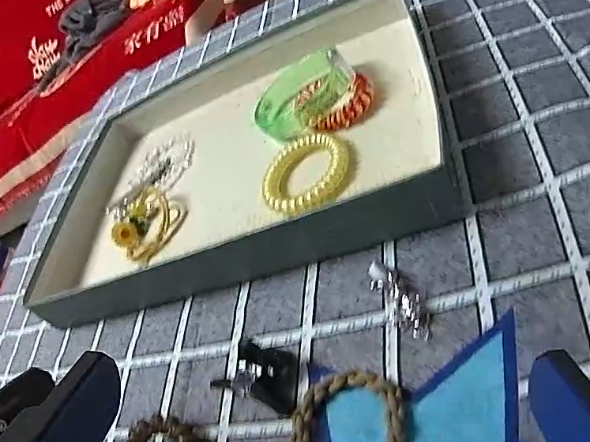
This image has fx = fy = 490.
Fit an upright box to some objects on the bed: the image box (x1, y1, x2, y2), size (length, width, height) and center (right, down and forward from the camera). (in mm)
- black hair clip: [211, 339, 299, 418]; [30, 28, 19]; [-13, 64, 199] mm

